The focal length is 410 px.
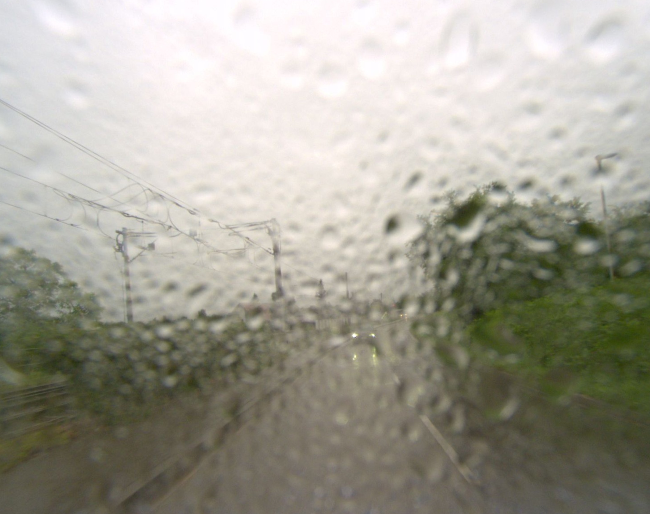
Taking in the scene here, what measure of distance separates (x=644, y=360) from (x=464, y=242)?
15.5m

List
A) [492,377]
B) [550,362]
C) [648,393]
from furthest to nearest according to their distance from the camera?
[492,377] → [550,362] → [648,393]

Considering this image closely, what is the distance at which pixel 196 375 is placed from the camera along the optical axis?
9415mm

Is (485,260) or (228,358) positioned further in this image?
(485,260)

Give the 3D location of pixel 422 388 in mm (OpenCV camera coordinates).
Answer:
(2493, 3345, 9877)

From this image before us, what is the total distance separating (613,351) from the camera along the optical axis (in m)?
7.56

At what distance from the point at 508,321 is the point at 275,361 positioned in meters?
9.04

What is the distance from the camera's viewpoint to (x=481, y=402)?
789 centimetres

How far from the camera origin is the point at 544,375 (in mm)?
9224

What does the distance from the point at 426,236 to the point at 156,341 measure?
853 inches

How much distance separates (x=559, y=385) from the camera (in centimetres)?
795

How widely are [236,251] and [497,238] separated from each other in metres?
13.9

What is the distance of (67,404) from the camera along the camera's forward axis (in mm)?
5887

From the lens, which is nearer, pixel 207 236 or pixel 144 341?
pixel 144 341

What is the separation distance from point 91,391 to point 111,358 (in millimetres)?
592

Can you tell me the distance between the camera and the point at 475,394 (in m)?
8.62

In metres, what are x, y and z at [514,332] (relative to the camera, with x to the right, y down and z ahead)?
(5.86, 2.32, 12.10)

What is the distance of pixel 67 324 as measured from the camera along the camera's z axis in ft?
114

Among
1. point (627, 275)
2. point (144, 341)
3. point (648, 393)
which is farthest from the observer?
point (627, 275)

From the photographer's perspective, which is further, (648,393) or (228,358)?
(228,358)

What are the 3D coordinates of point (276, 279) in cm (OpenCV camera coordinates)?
(-243, 125, 2126)

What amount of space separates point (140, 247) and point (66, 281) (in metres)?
20.5

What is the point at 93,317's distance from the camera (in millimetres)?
40381
